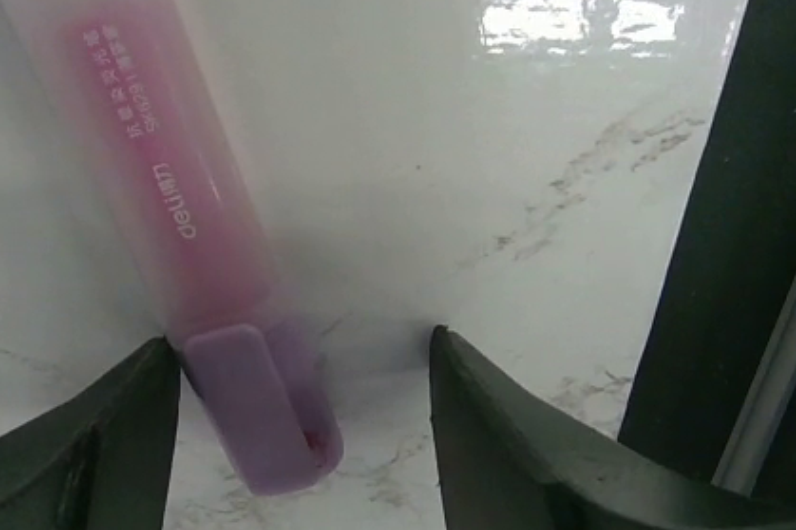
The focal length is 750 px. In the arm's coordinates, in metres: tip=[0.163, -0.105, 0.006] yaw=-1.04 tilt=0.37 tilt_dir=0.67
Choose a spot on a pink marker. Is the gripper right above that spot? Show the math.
Pink marker: at (158, 177)
Where the gripper would land: (302, 348)
Offset right in the picture ≈ -0.021 m
Offset up in the picture ≈ 0.043 m
Picture right, in the arm's axes = (cos(yaw), sin(yaw)) = (cos(-1.04), sin(-1.04)) = (0.506, -0.862)
Picture up, in the arm's axes = (-sin(yaw), cos(yaw)) = (0.862, 0.506)
Move = offset right · picture right + offset up · picture up = -0.021 · (0.506, -0.862) + 0.043 · (0.862, 0.506) = (0.026, 0.040) m
Goal = tip + move = (0.163, -0.105) + (0.026, 0.040) = (0.189, -0.065) m
Distance to move = √(0.026² + 0.040²) = 0.048 m
Lined up (within 0.02 m)? 0.048 ≥ 0.02, so no
